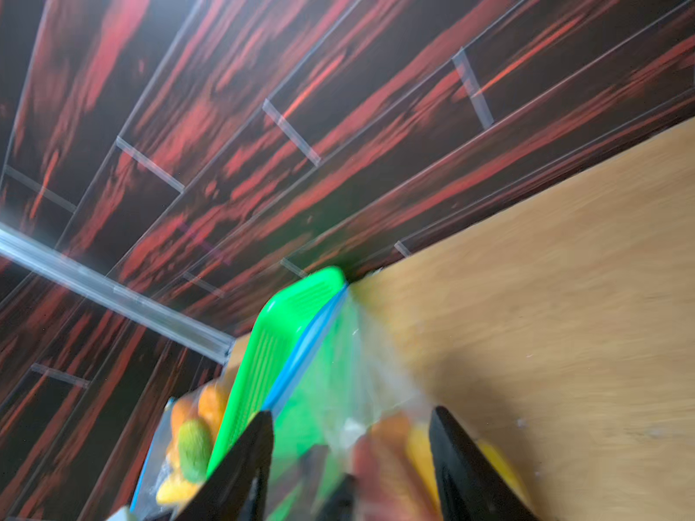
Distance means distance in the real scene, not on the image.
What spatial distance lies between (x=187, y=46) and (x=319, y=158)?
0.688 feet

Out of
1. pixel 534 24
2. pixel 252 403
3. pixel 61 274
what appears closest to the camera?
pixel 534 24

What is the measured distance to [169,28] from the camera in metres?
0.347

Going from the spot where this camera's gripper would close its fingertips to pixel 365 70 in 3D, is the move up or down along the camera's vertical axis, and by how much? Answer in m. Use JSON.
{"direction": "up", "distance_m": 0.276}

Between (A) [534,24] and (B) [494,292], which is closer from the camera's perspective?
(A) [534,24]

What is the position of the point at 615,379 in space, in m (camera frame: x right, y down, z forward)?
(0.275, 0.114, 0.304)

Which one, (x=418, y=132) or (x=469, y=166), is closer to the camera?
(x=418, y=132)

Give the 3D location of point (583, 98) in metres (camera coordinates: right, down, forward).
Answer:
(0.304, -0.195, 0.378)

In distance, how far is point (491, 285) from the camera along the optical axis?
0.448 m

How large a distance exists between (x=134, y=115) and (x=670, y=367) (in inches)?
27.66

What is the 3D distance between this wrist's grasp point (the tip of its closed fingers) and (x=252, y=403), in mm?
558

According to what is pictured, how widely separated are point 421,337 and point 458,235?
0.193 meters

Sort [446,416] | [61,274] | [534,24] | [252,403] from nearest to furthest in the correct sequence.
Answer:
[446,416] → [534,24] → [252,403] → [61,274]

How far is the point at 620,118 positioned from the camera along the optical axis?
1.286 ft

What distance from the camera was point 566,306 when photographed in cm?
36.8

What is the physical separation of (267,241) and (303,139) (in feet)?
0.759

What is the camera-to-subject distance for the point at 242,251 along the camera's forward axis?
24.54 inches

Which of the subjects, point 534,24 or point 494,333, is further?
point 494,333

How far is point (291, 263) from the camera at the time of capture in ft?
2.111

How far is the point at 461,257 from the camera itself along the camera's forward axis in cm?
51.3

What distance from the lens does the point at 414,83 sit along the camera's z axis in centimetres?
37.7

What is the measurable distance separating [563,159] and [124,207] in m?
0.762

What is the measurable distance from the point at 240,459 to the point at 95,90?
1.760 feet

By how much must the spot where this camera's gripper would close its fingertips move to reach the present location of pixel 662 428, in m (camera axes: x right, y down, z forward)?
(0.284, 0.092, 0.171)

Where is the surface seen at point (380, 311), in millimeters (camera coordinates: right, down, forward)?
(65, 93, 572)

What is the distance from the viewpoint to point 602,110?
15.21 inches

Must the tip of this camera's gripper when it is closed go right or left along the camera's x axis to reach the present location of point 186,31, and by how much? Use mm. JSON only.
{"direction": "left", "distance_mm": 195}
